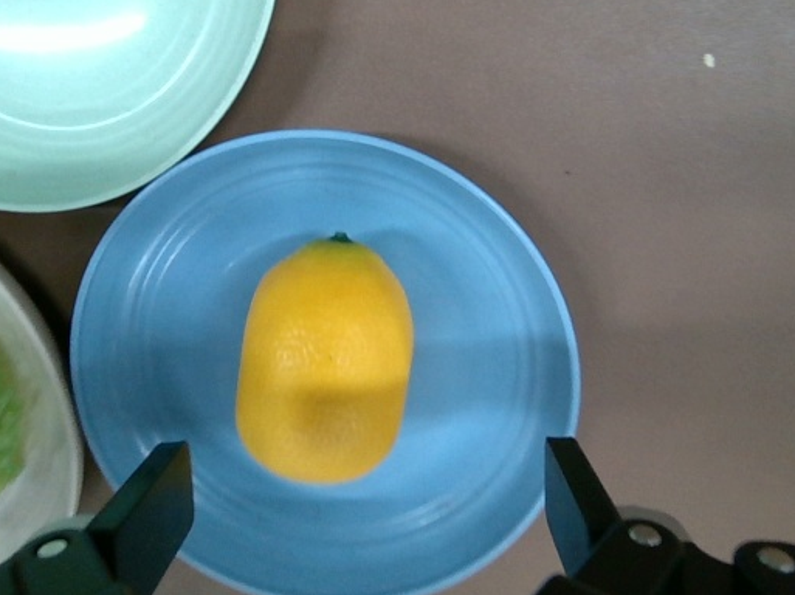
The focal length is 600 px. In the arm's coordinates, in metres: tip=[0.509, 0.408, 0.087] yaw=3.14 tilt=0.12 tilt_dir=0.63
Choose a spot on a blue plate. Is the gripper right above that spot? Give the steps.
Blue plate: at (498, 324)
Where the gripper would land: (382, 400)
Gap right in the image: about 0.040 m
Gap up in the image: about 0.009 m
Image right, in the arm's axes = (cos(yaw), sin(yaw)) = (cos(3.14), sin(3.14)) = (-1.000, 0.002)
Image up, in the arm's axes = (-sin(yaw), cos(yaw)) = (-0.002, -1.000)
Move = gap right * image right + gap up * image up = 0.040 * (-1.000, 0.002) + 0.009 * (-0.002, -1.000) = (-0.040, -0.009) m
Goal = tip + move = (0.509, 0.408) + (-0.040, -0.009) = (0.469, 0.399) m
Distance to move = sqrt((-0.040)^2 + (-0.009)^2) = 0.041 m
Lined up (within 0.02 m)? 0.041 >= 0.02, so no
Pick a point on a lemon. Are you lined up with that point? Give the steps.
Lemon: at (324, 360)
Where the gripper would land: (382, 400)
Gap right in the image: about -0.017 m
Gap up in the image: about 0.015 m
Image right, in the arm's axes = (cos(yaw), sin(yaw)) = (cos(3.14), sin(3.14)) = (-1.000, 0.002)
Image up, in the arm's axes = (-sin(yaw), cos(yaw)) = (-0.002, -1.000)
Move = gap right * image right + gap up * image up = -0.017 * (-1.000, 0.002) + 0.015 * (-0.002, -1.000) = (0.017, -0.015) m
Goal = tip + move = (0.509, 0.408) + (0.017, -0.015) = (0.526, 0.393) m
Distance to move = sqrt(0.017^2 + (-0.015)^2) = 0.023 m
Lined up (within 0.02 m)? 0.023 >= 0.02, so no
